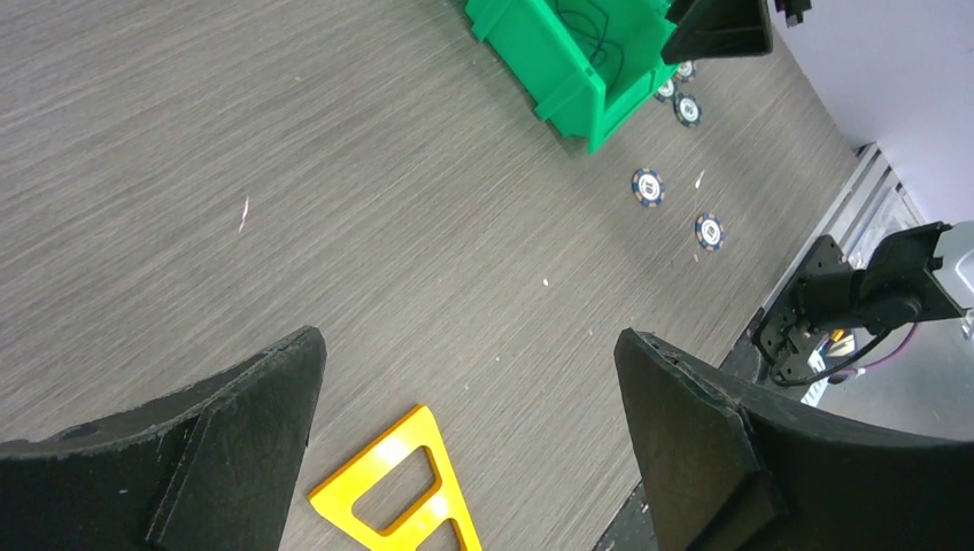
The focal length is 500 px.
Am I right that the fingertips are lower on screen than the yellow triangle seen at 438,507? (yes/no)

no

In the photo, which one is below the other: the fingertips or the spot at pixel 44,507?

the spot at pixel 44,507

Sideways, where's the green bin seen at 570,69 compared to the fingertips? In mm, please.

right 72 mm

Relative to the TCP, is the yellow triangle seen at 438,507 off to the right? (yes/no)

no

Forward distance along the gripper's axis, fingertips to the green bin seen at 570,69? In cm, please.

30.5 cm

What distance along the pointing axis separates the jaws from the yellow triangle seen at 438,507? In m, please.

0.017 m

